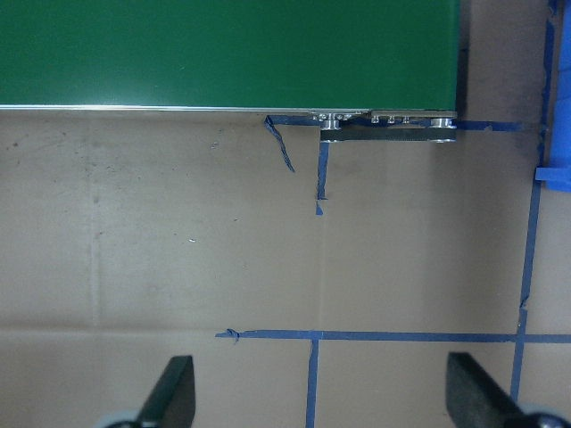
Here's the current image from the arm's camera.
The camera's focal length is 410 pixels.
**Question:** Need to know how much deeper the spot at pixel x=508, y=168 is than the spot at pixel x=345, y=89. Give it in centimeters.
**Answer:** 8.3 centimetres

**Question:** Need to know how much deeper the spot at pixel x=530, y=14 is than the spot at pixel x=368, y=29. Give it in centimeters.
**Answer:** 6.7 centimetres

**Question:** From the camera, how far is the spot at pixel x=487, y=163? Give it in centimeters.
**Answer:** 45.8 centimetres

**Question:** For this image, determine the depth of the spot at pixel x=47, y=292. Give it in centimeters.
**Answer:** 46.5 centimetres

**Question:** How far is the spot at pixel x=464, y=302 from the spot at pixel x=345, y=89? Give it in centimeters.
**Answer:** 28.1 centimetres

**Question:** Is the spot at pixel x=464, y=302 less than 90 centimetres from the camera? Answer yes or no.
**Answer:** yes

